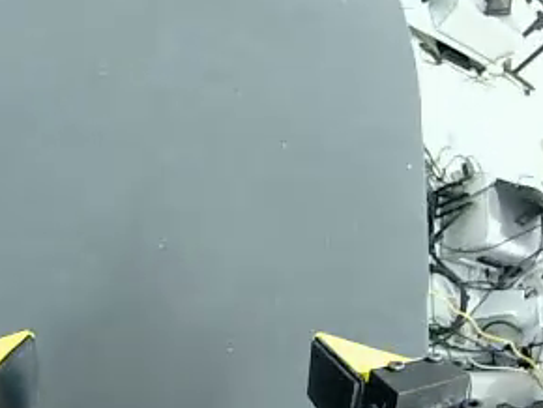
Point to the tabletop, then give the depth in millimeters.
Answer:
(139, 133), 319 millimeters

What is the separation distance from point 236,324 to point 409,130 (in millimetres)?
276

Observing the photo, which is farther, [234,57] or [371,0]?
[371,0]

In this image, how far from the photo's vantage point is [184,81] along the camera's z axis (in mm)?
349

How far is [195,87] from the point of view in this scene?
1.150 ft

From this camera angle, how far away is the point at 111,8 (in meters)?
0.35

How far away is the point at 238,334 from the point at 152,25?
305 millimetres

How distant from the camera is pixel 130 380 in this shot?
255mm

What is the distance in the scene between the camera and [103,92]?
1.054ft

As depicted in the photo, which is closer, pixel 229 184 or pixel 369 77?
pixel 229 184

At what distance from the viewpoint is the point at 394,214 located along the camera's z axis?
37.2 centimetres

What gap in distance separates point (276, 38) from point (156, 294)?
0.945ft

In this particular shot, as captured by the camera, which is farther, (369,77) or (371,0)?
(371,0)

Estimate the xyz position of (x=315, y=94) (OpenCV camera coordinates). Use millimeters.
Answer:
(47, -109, 389)

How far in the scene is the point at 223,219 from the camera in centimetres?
31.7

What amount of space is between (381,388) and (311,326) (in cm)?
24.1

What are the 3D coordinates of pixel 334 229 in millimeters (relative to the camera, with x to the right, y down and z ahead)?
(56, 22, 347)

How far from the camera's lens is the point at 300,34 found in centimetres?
41.4
